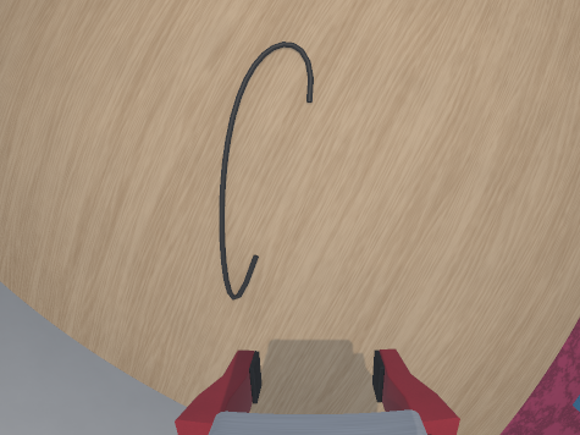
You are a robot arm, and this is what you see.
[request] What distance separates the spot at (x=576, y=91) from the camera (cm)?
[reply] ~30.4cm.
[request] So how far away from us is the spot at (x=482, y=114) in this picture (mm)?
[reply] ~321mm.
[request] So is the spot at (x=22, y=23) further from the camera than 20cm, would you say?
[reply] Yes.
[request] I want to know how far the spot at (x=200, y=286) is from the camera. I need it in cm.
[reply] ~36.7cm.
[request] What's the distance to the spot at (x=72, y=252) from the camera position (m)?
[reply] ~0.377m.
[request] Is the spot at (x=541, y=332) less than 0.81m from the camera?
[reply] Yes.
